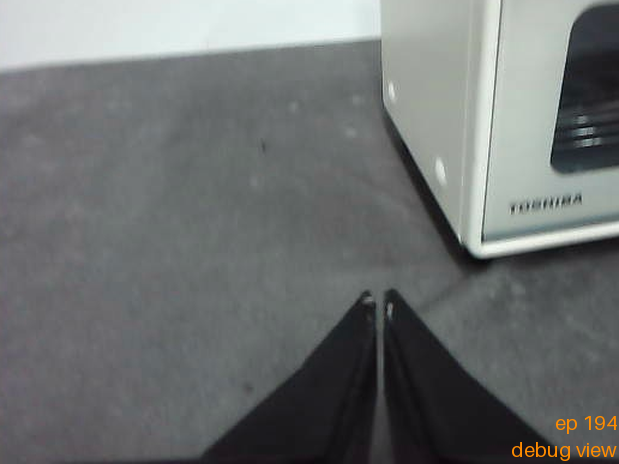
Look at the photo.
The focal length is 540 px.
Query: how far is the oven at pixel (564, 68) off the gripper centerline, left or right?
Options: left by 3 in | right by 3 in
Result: right by 3 in
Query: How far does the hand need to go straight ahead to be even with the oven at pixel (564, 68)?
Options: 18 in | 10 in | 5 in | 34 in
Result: 5 in
